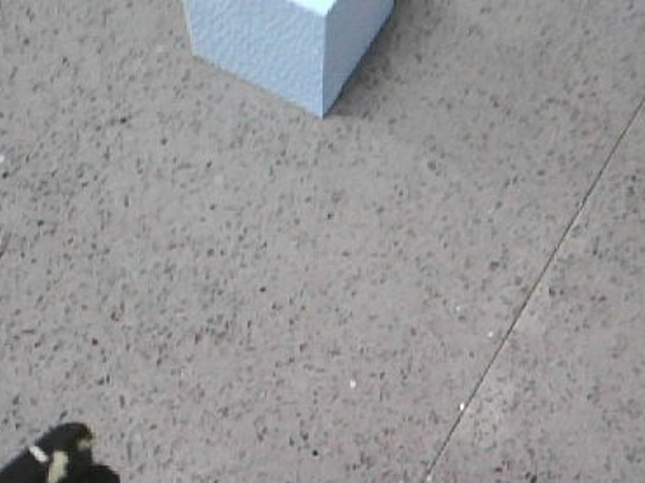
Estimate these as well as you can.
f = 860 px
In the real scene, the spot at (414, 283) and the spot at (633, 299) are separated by seventy-nine millimetres, point to point.
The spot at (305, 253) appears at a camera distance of three hundred nine millimetres.
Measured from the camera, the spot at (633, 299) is three hundred five millimetres away.
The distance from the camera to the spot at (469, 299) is three hundred three millimetres.
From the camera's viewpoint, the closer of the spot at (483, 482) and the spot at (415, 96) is the spot at (483, 482).
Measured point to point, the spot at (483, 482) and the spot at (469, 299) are sixty-four millimetres apart.
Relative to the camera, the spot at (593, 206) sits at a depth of three hundred twenty-one millimetres.
